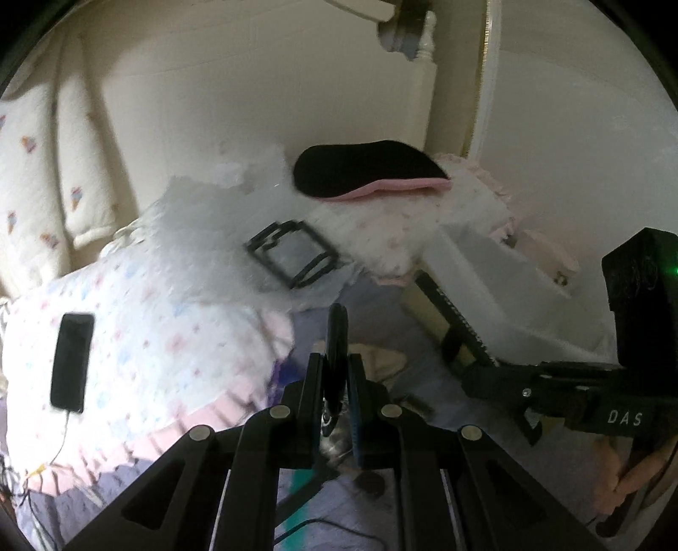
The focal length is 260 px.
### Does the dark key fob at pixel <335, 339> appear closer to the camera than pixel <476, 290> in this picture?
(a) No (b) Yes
b

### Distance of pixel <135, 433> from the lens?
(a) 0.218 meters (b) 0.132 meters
a

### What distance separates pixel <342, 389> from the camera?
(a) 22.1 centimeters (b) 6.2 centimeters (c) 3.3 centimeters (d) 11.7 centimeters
d

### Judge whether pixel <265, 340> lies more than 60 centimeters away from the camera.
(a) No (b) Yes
a

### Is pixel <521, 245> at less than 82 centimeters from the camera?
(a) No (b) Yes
b

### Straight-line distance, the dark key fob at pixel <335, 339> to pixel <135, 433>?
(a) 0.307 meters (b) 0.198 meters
a

